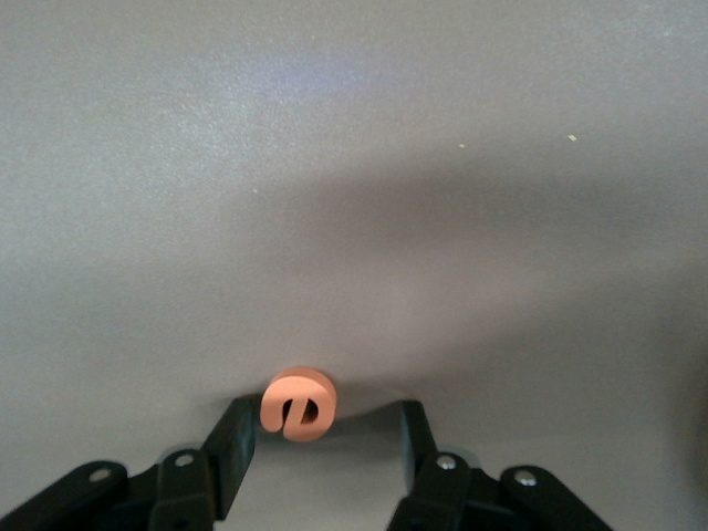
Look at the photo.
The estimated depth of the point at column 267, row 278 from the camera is 14.5 cm.
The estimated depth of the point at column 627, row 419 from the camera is 15.1 cm.
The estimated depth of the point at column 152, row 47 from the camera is 13.0 cm.
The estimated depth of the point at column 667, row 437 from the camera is 15.2 cm.
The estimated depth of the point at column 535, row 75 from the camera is 12.7 cm.
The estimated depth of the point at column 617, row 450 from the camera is 15.4 cm.
